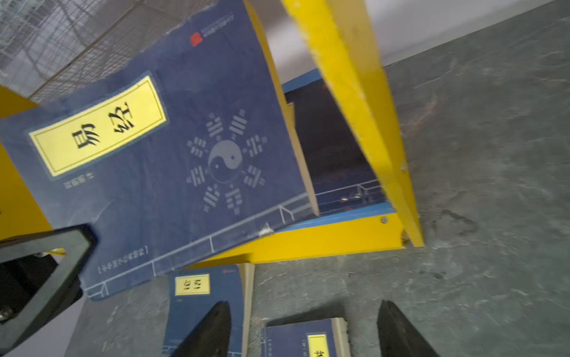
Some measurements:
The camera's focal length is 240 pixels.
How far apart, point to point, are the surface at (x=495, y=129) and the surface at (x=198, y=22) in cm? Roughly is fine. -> 37cm
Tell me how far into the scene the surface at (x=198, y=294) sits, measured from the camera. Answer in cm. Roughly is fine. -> 44cm
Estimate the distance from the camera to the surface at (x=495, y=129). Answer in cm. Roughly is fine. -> 30cm
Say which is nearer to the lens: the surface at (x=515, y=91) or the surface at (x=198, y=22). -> The surface at (x=198, y=22)
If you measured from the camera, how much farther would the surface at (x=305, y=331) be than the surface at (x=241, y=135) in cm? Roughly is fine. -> 16cm
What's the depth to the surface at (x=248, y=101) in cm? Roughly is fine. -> 15cm
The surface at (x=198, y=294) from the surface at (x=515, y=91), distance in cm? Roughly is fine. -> 57cm
